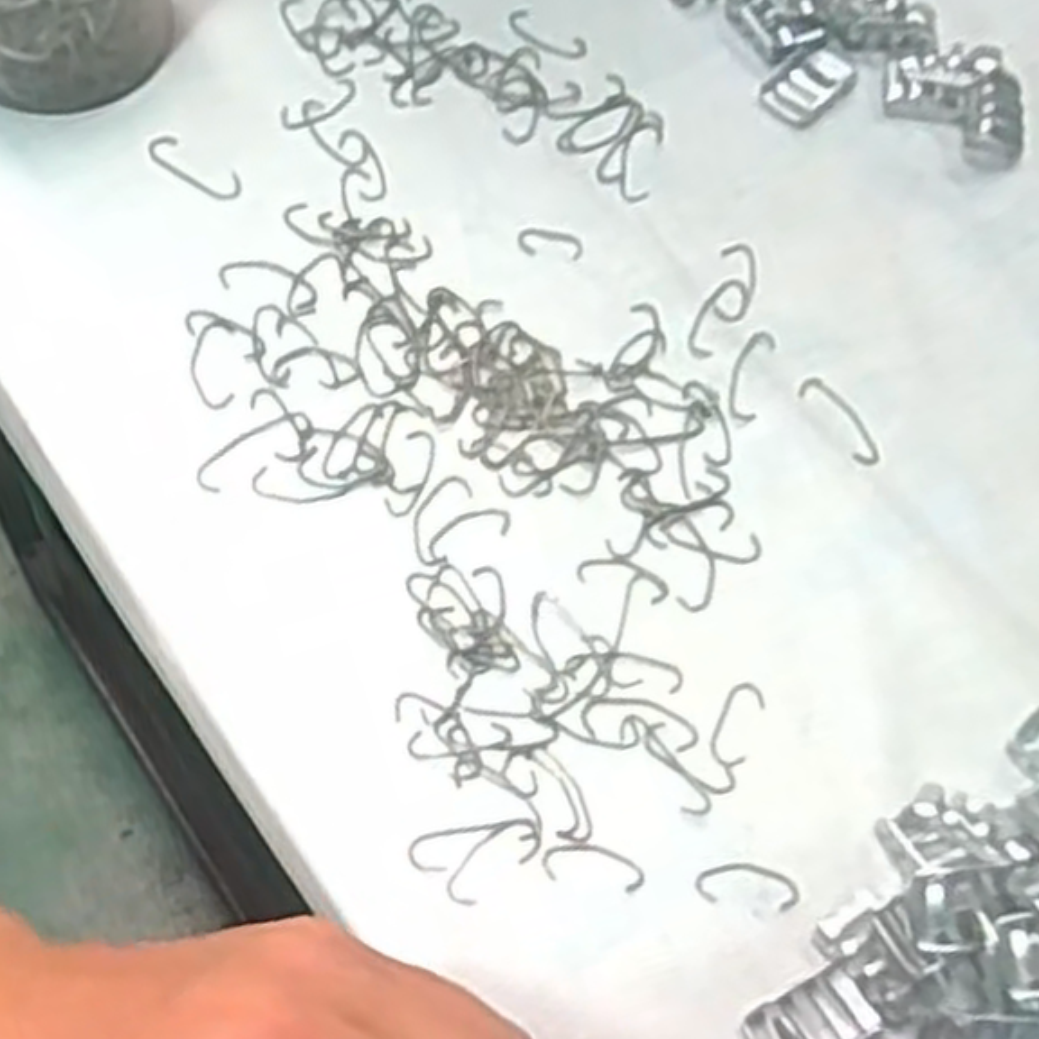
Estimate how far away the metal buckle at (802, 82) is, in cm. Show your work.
Edge pixels: (774, 117), (840, 52)
Real span ≈ 3.8 cm
Span in pixels = √((840 - 774)² + (117 - 52)²) = 93 px
Focal length ≈ 1310 px
Depth = focal length · real span / span in pixels = 1310 · 3.8 / 93 = 53.5 cm
